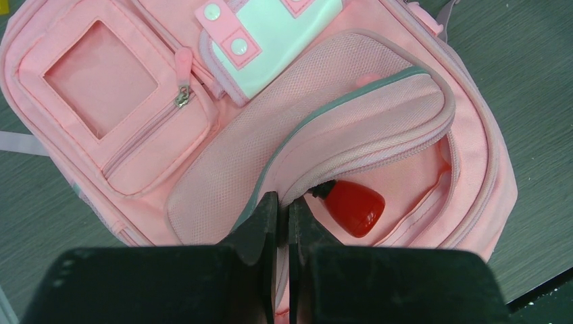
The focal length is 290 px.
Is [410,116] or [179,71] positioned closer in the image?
[410,116]

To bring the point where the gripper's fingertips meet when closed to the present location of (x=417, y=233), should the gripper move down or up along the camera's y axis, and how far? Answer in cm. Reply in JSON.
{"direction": "down", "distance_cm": 3.3}

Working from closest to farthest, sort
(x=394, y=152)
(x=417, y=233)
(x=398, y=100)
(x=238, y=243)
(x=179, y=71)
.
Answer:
(x=238, y=243), (x=394, y=152), (x=398, y=100), (x=417, y=233), (x=179, y=71)

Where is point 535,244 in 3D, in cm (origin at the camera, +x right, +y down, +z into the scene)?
(28.7, 9.5, 33.3)

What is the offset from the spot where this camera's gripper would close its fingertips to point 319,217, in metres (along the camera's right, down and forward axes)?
(0.028, 0.024, 0.075)

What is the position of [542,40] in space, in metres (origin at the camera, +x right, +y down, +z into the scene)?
(0.299, -0.143, 0.338)

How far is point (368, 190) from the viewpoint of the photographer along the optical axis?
0.671 feet

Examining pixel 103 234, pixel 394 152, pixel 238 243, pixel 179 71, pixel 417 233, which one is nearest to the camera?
pixel 238 243

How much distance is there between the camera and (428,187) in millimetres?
211

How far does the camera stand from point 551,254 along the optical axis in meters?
0.33

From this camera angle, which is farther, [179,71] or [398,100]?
[179,71]

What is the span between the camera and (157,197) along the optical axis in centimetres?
23.7

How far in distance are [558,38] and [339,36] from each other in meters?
0.30

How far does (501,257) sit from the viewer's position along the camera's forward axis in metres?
0.34

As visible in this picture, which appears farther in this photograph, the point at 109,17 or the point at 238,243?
the point at 109,17

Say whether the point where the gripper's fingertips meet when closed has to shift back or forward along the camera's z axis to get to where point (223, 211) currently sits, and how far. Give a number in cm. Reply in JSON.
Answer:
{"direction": "forward", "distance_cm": 7.3}

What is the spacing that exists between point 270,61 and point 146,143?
0.12 metres

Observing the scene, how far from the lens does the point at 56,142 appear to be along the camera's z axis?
240 millimetres

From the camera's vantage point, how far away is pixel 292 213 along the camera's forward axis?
11.2 cm

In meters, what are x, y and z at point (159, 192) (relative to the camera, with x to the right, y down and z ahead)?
(-0.103, 0.025, 0.237)

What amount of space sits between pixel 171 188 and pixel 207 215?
0.130 ft

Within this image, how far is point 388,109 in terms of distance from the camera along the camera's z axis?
14.8 cm

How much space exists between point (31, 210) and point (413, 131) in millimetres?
477

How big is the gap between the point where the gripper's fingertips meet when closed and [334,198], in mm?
69

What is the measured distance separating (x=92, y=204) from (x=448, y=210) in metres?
0.29

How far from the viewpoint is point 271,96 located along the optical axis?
22.5 cm

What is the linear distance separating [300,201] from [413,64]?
14.1cm
